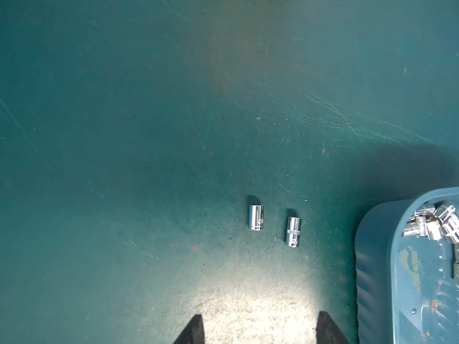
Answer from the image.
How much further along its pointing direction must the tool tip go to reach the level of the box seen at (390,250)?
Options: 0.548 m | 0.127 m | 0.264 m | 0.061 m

0.061 m

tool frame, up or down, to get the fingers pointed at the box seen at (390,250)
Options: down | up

down

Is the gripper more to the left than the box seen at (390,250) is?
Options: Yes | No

Yes

